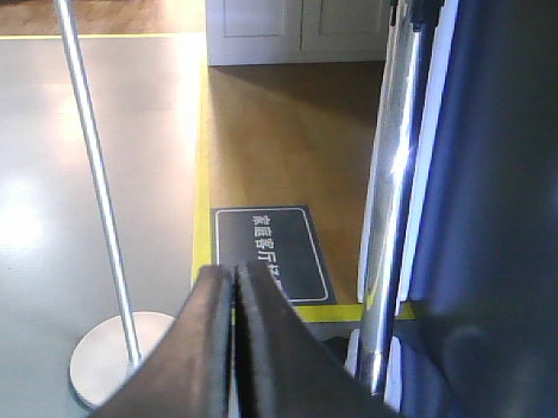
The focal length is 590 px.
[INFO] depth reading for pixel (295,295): 4.9ft
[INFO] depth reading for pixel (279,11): 9.2ft
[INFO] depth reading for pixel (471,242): 3.5ft
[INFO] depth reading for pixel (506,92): 3.0ft
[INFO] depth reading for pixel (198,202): 6.0ft
